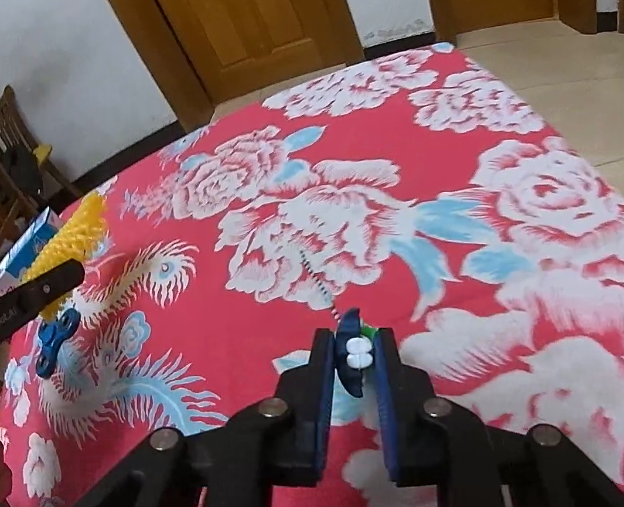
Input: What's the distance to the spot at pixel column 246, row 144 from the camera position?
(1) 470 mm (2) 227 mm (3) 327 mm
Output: (3)
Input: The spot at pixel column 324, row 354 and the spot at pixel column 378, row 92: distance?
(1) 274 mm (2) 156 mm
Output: (1)
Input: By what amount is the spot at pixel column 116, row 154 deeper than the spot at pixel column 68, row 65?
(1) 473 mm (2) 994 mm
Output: (1)
